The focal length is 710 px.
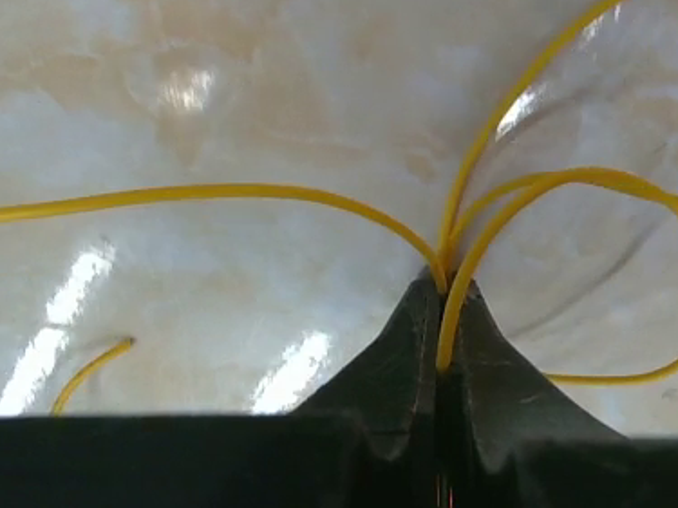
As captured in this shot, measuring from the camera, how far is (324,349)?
0.161 meters

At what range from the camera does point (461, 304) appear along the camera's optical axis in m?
0.122

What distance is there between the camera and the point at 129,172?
13.6 centimetres

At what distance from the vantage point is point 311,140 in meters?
0.130

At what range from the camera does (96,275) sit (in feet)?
0.494

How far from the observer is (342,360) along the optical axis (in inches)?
6.41

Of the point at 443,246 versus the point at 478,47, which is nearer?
the point at 478,47

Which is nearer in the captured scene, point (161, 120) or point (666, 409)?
point (161, 120)

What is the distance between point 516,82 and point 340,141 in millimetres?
34

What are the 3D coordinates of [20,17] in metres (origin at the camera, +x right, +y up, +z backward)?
(-0.051, 0.039, -0.120)

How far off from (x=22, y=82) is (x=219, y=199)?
3.8cm

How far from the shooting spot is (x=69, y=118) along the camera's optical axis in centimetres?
13.0

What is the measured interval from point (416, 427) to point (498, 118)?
71mm

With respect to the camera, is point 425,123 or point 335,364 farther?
point 335,364

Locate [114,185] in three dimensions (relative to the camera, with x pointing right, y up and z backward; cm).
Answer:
(-4.1, 1.3, -13.8)

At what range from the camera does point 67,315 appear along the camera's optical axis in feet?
0.514

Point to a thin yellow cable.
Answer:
(214, 192)

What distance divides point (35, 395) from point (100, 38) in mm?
88
